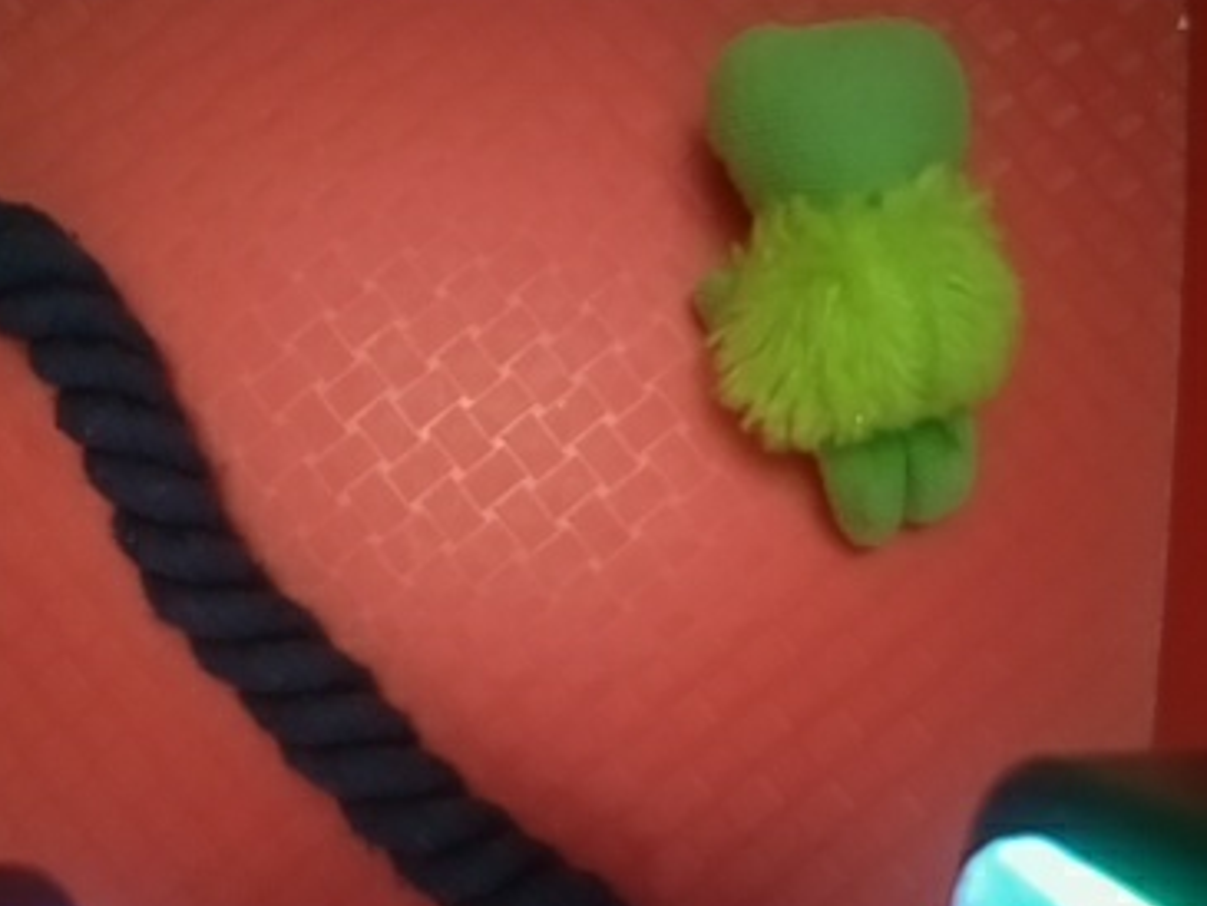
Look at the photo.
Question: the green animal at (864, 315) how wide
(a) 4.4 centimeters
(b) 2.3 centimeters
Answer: (a)

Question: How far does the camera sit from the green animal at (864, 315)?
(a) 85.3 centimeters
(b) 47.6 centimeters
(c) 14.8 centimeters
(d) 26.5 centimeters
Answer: (c)

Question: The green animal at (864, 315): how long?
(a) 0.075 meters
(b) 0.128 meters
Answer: (a)

